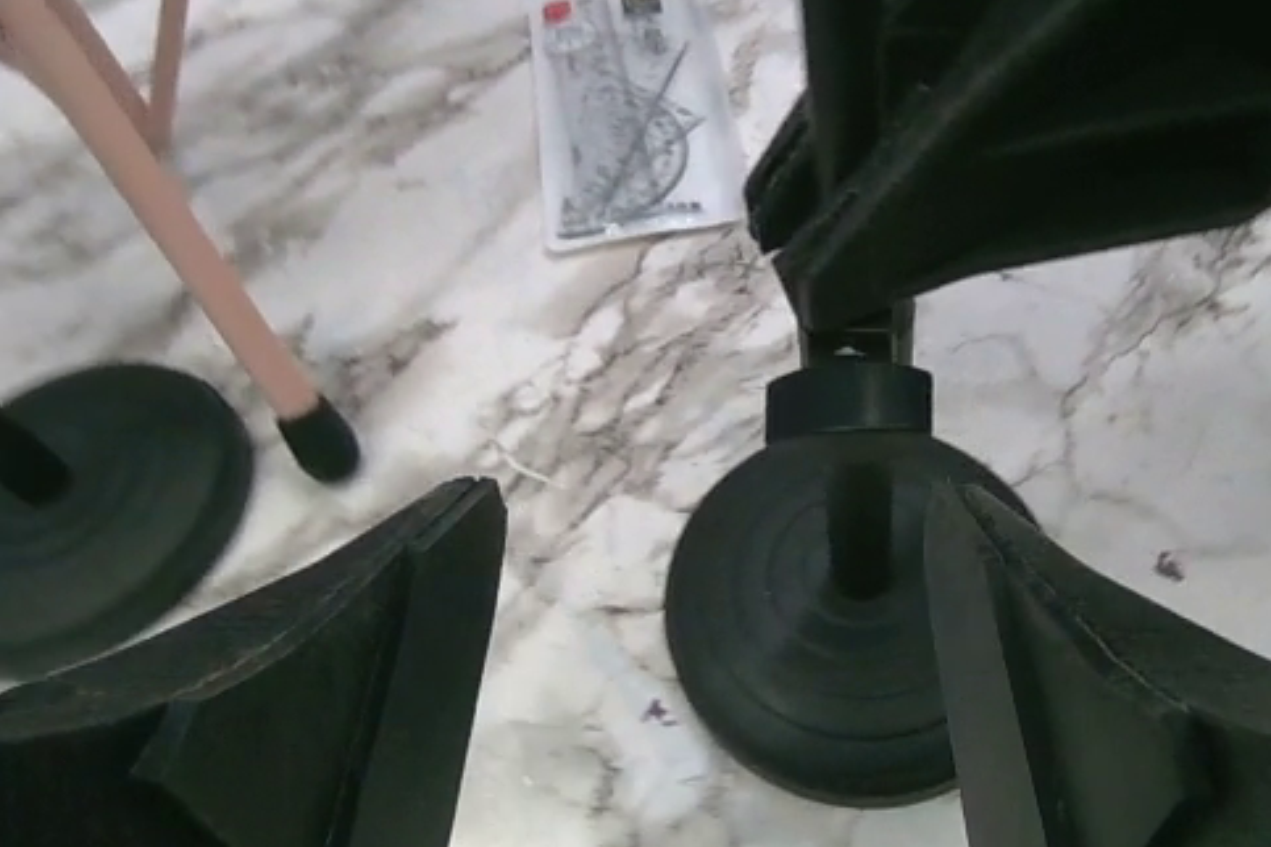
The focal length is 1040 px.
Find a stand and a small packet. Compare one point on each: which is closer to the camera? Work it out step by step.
Stand: at (80, 503), depth ≈ 32.0 cm
Small packet: at (640, 156), depth ≈ 41.8 cm
Comparison: 32.0 < 41.8
Closer: stand
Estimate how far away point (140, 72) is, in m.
0.49
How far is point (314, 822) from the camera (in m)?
0.09
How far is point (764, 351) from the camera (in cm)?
35.8
